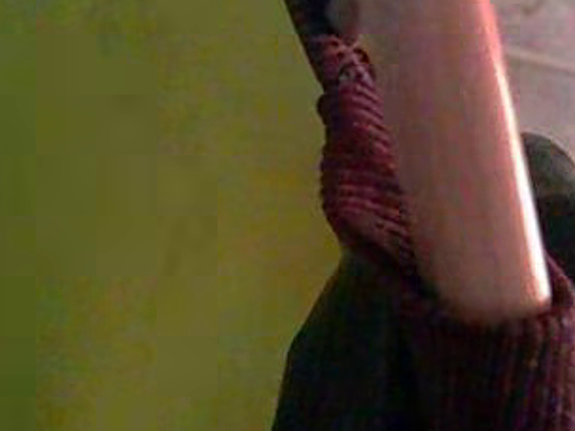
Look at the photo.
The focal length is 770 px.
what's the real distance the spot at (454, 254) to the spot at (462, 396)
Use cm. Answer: about 1.0 cm
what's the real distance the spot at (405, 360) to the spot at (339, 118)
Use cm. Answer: about 2.1 cm
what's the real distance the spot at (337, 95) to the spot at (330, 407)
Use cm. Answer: about 2.6 cm
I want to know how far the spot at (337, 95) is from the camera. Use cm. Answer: about 6.6 cm
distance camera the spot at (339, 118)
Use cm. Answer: about 6.6 cm
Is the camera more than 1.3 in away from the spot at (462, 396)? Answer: yes
